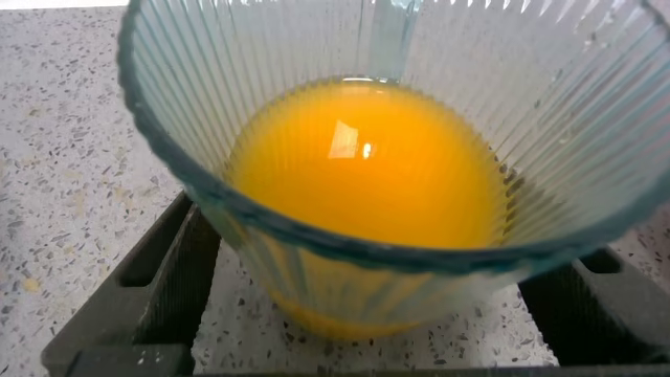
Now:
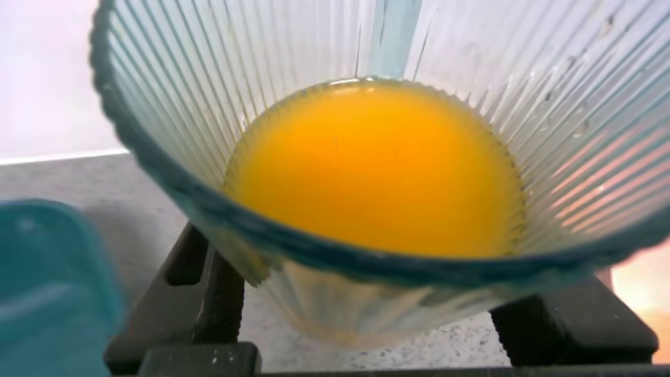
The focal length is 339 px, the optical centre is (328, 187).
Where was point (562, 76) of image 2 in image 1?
moved
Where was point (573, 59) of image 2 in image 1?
moved
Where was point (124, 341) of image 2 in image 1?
on the gripper
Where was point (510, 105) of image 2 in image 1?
moved
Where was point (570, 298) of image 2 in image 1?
on the gripper
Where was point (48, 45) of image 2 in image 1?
out of view
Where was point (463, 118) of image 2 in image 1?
moved
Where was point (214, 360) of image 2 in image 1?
on the gripper
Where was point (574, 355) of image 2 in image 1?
on the gripper
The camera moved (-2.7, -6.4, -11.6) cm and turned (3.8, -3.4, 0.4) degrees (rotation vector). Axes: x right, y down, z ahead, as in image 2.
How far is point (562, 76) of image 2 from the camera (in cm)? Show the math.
Same point in image 1: it moved, so can't triangulate
Estimated depth ~ 11.8 cm
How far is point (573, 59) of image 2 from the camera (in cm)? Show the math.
Same point in image 1: it moved, so can't triangulate
Estimated depth ~ 11.4 cm
